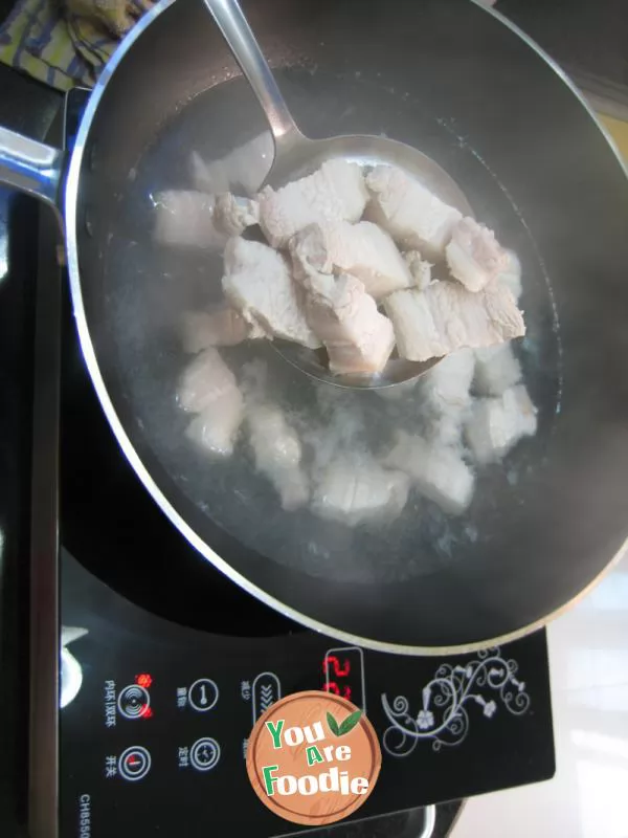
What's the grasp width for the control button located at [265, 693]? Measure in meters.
0.015 m
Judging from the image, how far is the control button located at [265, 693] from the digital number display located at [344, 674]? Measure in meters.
0.048 m
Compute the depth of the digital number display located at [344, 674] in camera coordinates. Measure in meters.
0.539 m
